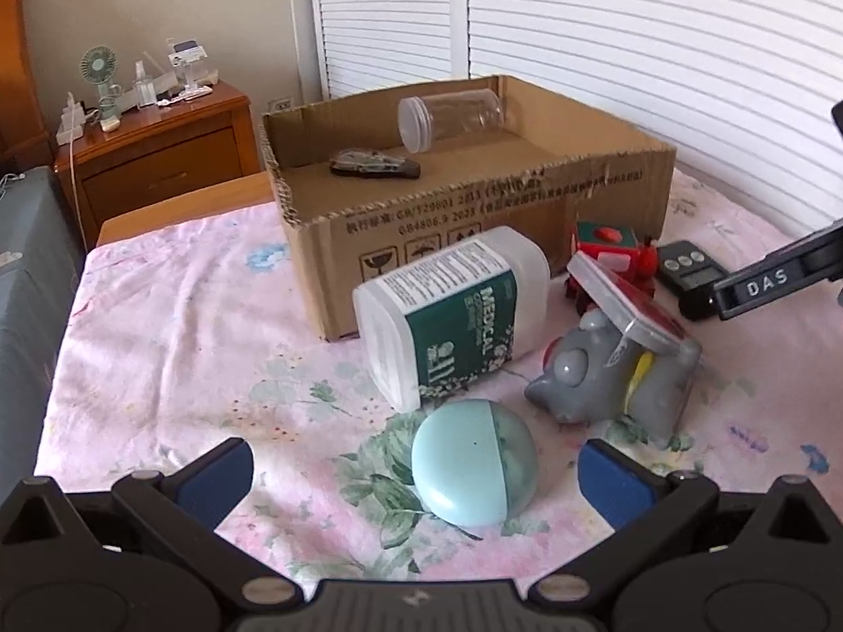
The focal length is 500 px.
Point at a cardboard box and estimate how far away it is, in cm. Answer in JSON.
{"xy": [468, 195], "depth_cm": 25.0}
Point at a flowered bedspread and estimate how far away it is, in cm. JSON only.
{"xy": [166, 303], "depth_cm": 31.7}
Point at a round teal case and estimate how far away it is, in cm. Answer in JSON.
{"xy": [474, 464], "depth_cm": 18.9}
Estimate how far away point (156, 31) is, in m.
1.102
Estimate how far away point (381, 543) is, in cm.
18.6
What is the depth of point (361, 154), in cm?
42.2
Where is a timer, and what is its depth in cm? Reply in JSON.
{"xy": [690, 269], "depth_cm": 29.7}
